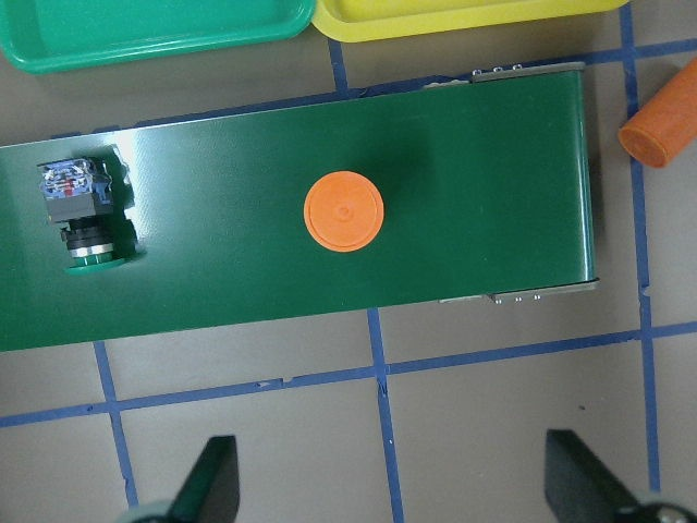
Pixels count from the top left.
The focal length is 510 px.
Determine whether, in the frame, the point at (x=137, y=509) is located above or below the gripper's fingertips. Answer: Below.
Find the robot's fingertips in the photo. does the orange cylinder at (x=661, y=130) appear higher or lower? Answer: Higher.
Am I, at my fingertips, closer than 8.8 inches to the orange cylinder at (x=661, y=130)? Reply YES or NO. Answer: NO.
